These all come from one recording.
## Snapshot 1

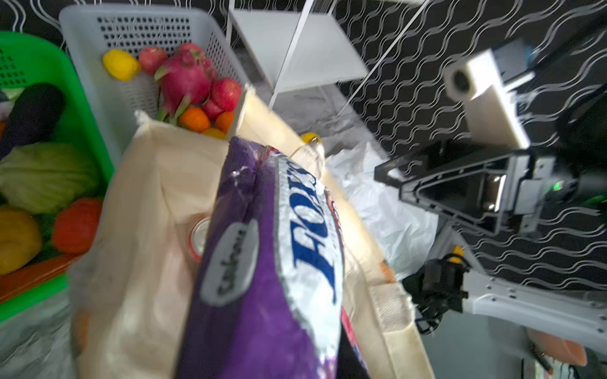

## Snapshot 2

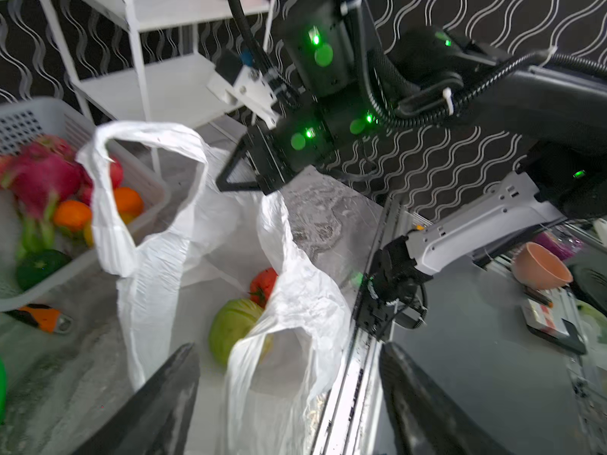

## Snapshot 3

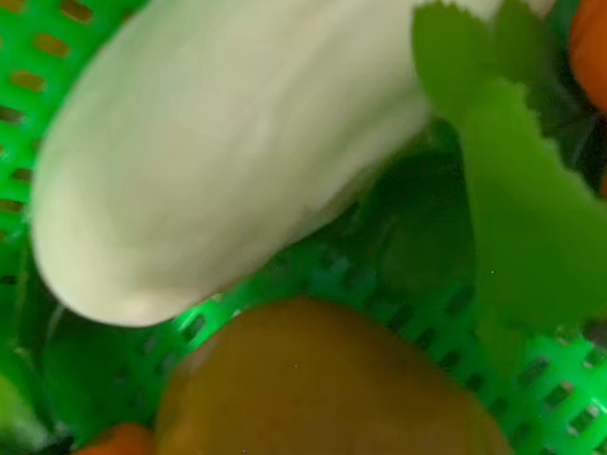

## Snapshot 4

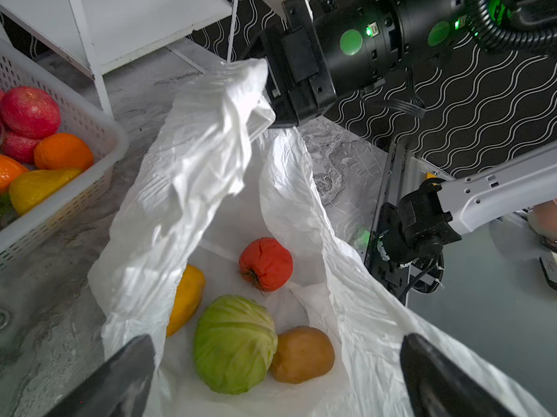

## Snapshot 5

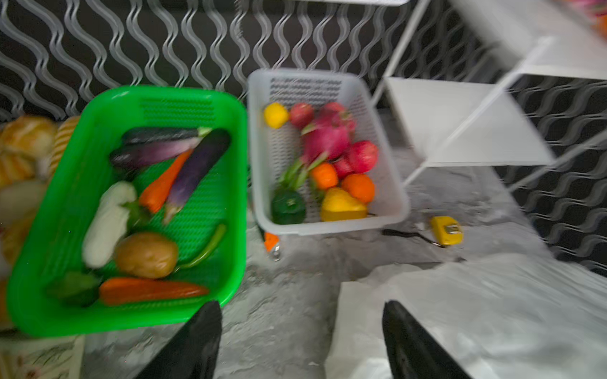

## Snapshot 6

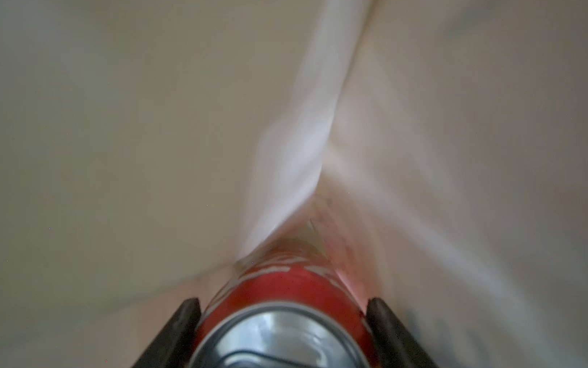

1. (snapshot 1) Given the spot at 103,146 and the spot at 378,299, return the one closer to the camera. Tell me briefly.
The spot at 378,299 is the nearer one.
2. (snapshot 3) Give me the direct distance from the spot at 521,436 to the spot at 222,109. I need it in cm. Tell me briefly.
8.8cm or so.
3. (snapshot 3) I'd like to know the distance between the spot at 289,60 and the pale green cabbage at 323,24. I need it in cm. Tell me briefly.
Approximately 0.7cm.
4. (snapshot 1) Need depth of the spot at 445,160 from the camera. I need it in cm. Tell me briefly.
It's roughly 23.2cm from the lens.
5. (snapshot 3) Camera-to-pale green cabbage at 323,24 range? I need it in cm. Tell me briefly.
It's roughly 8.5cm from the lens.
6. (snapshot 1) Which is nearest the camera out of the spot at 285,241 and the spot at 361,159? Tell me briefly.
It looks like the spot at 285,241 is nearer.
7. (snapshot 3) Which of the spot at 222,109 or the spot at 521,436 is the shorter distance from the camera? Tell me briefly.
That would be the spot at 222,109.
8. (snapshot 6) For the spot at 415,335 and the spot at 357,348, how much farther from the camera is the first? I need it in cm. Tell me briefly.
Looks like 9.6cm.
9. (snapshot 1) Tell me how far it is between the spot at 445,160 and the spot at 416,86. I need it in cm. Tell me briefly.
roughly 46.3cm
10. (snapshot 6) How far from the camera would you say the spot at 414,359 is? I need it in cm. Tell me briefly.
Its depth is about 6.6cm.
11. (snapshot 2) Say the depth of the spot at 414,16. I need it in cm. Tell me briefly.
48.7cm or so.
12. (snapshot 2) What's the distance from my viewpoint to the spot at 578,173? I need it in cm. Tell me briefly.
Depth: 29.9cm.
